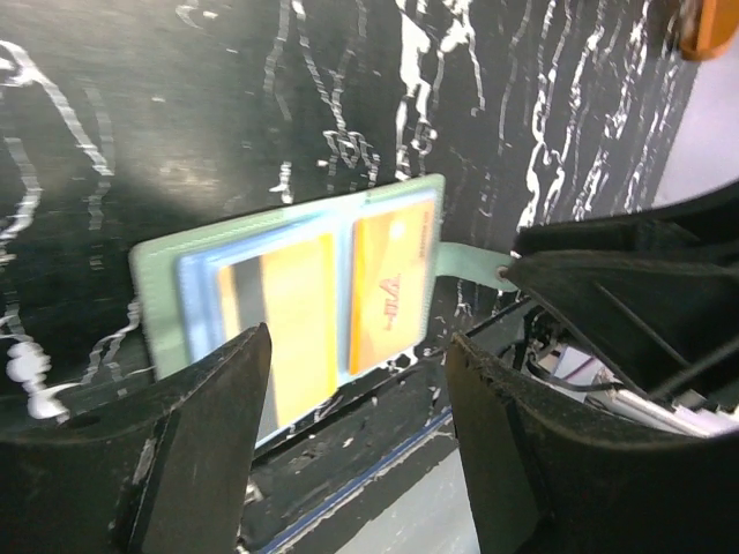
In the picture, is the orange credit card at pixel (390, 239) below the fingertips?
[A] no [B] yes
A
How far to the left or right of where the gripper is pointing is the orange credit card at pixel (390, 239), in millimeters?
Right: 15 mm.
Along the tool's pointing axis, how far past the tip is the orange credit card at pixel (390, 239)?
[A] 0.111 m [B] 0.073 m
B
